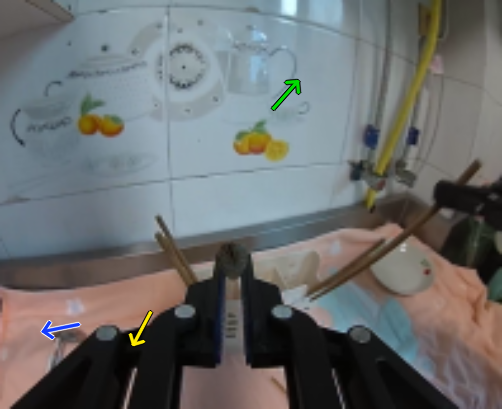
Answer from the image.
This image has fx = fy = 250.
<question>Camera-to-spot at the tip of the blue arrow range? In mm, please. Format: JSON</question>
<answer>{"value_mm": 289}</answer>
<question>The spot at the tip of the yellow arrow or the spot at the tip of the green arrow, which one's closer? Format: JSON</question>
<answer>{"value": "spot at the tip of the yellow arrow"}</answer>
